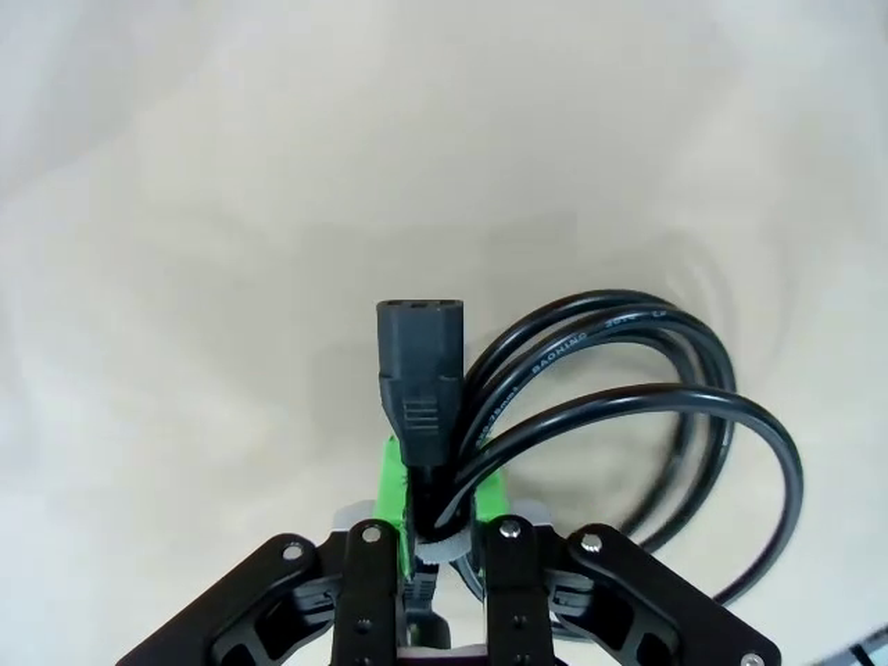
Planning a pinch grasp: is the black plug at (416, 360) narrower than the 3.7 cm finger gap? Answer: yes
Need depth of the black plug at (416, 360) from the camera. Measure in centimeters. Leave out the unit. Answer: 12
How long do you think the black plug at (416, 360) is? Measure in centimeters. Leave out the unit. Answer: 4
